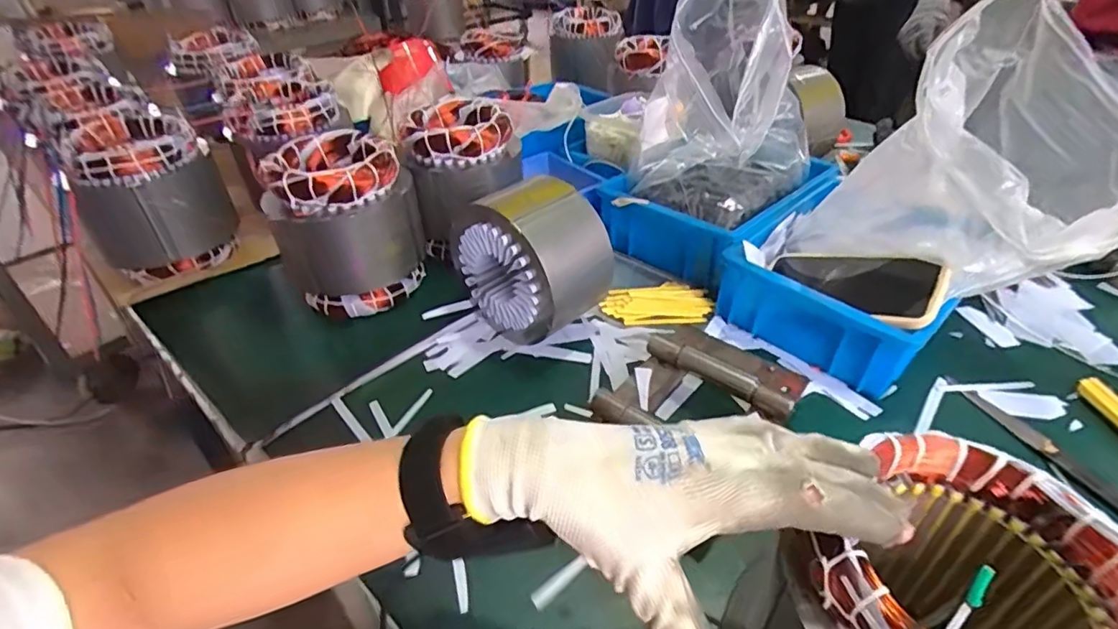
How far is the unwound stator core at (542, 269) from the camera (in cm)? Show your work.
Edge pixels: (467, 289), (602, 222)
Real size ≈ 15.6 cm
Size in the image = sqrt((602 - 467)^2 + (289 - 222)^2) = 151 px
Focal length ≈ 570 px
Distance = focal length * real size / size in the image = 570 * 15.6 / 151 = 58.9 cm
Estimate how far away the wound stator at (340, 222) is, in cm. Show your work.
Edge pixels: (341, 128), (341, 318)
Real size ≈ 20.9 cm
Size in the image = 318 - 128 = 190 px
Distance = focal length * real size / size in the image = 570 * 20.9 / 190 = 62.7 cm
